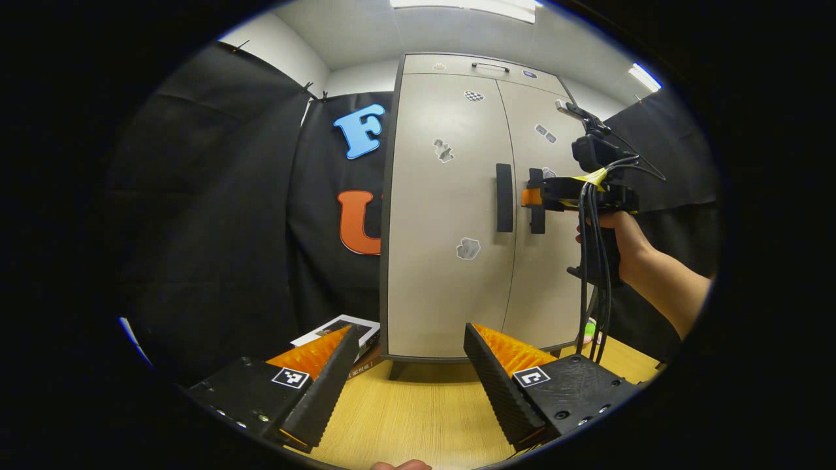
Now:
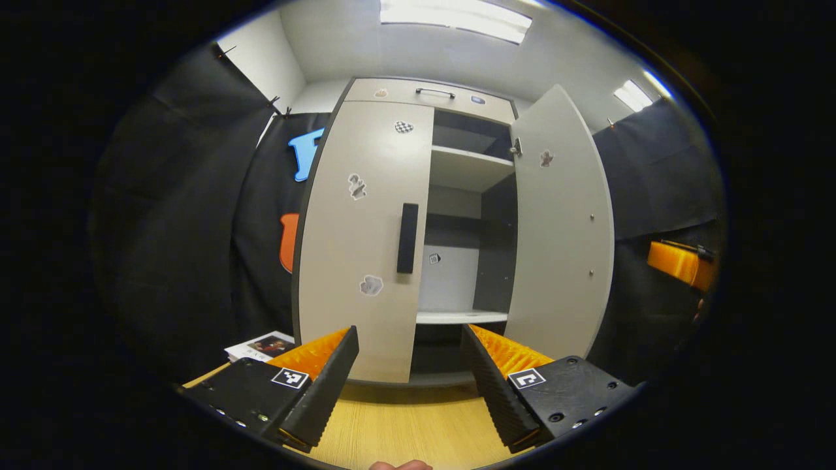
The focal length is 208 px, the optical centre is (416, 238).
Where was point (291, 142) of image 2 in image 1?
[336, 123]
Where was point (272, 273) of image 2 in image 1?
[333, 255]
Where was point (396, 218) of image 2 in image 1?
[489, 178]
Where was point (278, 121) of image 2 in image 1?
[316, 105]
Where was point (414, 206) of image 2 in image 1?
[506, 166]
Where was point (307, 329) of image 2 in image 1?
[396, 303]
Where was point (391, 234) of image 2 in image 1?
[485, 196]
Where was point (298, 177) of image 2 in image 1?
[350, 155]
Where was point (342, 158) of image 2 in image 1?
[421, 125]
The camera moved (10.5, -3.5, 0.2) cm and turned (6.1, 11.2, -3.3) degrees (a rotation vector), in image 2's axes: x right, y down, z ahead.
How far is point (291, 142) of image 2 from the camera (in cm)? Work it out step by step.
In image 1: (336, 123)
Lens distortion: too large to triangulate
Depth: about 77.7 cm
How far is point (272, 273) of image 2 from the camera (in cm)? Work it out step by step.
In image 1: (333, 255)
Lens distortion: too large to triangulate
Depth: about 69.8 cm
